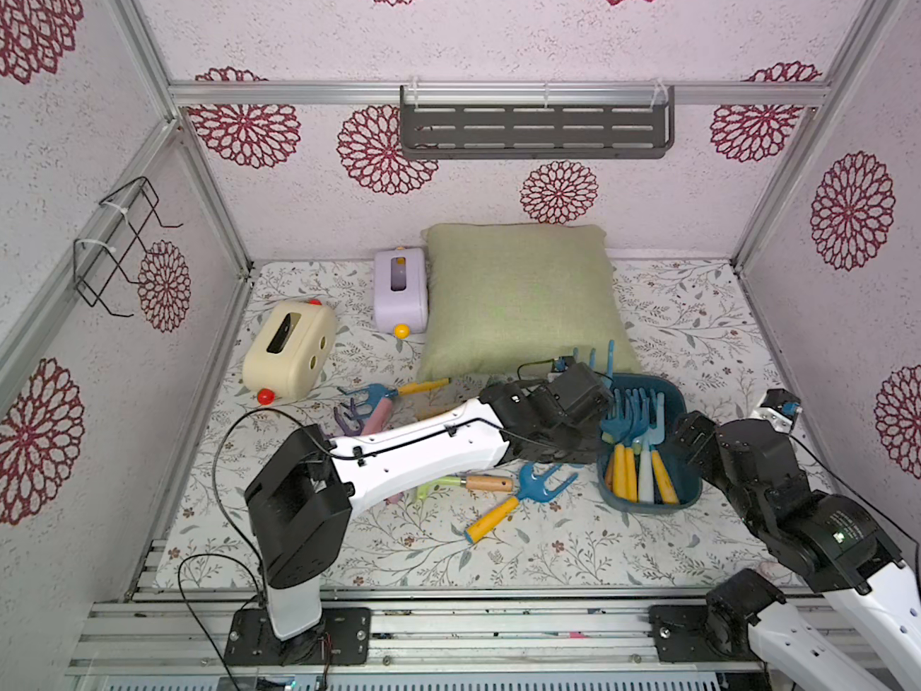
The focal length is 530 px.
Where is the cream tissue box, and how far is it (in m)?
(290, 352), 0.959 m
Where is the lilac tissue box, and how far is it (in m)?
(401, 271), 1.085 m
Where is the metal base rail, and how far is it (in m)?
(572, 639), 0.762 m
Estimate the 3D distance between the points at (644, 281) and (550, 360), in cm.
56.5
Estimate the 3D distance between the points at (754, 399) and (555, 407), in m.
0.601
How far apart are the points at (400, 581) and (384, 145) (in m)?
0.790
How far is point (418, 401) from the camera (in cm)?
100.3
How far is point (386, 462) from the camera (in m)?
0.482
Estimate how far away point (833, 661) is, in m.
0.574
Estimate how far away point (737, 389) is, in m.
1.027
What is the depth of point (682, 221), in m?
1.216
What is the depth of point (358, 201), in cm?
115.7
